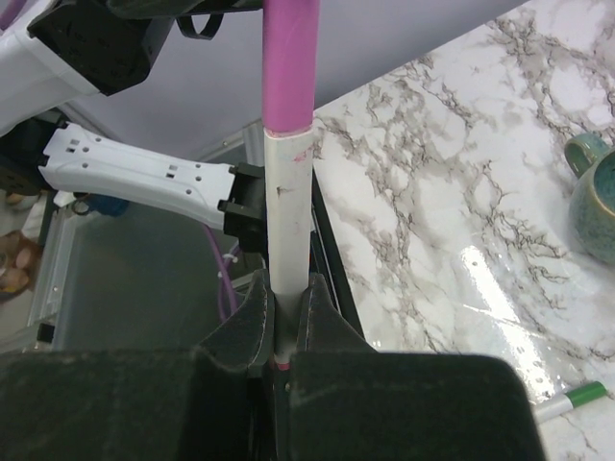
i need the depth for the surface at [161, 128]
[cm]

68 cm

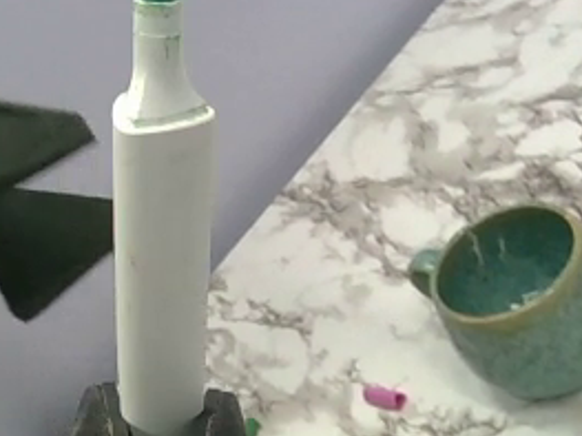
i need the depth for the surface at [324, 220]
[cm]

81 cm

